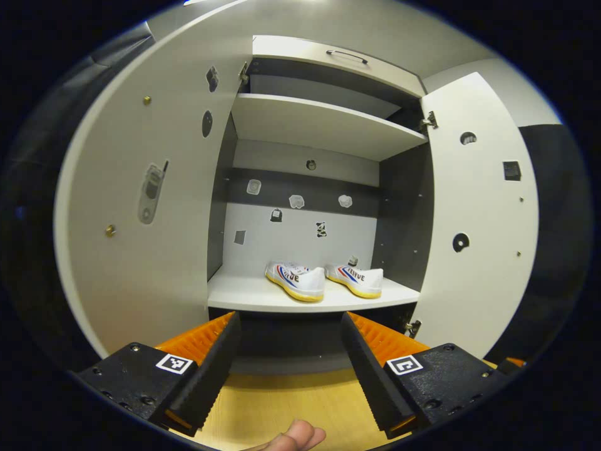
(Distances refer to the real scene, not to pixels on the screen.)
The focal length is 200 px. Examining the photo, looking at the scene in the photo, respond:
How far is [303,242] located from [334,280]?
193 mm

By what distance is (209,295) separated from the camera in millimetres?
323

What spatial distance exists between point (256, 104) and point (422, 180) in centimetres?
45.0

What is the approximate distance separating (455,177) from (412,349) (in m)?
0.410

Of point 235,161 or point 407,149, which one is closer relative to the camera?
point 407,149

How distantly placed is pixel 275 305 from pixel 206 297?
0.125 meters

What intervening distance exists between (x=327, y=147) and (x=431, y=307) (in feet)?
1.943

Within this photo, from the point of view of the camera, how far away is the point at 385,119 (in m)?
0.570

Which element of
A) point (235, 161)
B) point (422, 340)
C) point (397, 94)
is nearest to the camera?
point (422, 340)

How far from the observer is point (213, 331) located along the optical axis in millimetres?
106

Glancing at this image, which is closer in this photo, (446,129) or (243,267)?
(446,129)

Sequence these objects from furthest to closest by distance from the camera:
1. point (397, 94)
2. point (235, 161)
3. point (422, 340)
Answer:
point (235, 161), point (397, 94), point (422, 340)

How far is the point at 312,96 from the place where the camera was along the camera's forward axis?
50.0 cm

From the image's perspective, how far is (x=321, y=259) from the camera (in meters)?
0.653

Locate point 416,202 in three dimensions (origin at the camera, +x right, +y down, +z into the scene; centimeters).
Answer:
(30.8, -7.1, 46.3)

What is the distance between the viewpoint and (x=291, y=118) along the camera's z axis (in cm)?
41.9

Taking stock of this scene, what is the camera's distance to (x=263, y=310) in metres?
0.321

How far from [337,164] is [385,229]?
0.293 m

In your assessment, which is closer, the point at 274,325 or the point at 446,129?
the point at 446,129

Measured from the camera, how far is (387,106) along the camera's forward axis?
487 mm

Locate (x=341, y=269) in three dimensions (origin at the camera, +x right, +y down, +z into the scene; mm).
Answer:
(103, 123, 482)

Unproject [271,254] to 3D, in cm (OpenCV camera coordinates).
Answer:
(-9.2, 10.5, 62.4)

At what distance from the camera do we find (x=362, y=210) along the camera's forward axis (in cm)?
66.9
